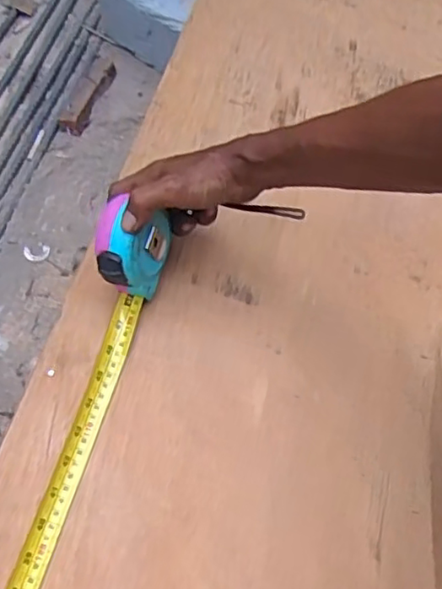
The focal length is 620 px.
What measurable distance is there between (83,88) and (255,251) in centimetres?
47.5

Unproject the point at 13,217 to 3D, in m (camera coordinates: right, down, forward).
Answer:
(-0.271, -0.100, 0.822)

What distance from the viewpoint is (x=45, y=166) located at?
875 millimetres

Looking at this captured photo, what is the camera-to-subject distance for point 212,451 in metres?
0.515

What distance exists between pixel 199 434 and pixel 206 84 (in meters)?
0.408

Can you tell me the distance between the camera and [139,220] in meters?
0.489

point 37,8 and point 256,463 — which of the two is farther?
point 37,8

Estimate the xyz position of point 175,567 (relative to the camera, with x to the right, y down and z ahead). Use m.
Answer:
(-0.035, 0.210, 0.464)

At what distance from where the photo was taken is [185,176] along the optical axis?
19.28 inches

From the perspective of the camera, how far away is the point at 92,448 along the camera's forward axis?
499 millimetres

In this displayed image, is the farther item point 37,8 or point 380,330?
point 37,8

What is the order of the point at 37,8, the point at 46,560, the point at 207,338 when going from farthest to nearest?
the point at 37,8, the point at 207,338, the point at 46,560

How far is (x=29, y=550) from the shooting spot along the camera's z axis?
1.483 feet

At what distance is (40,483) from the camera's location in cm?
47.4

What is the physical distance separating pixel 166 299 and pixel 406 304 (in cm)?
24.2

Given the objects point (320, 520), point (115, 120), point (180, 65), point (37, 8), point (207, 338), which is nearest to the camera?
point (320, 520)

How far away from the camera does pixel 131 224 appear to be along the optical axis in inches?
19.34

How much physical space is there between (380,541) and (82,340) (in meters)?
0.305

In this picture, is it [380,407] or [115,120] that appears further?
[115,120]

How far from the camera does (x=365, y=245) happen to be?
2.130ft

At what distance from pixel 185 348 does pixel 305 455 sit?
0.141 m

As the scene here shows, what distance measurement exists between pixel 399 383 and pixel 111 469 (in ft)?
0.910

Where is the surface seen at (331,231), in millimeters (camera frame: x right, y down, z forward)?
(114, -64, 644)
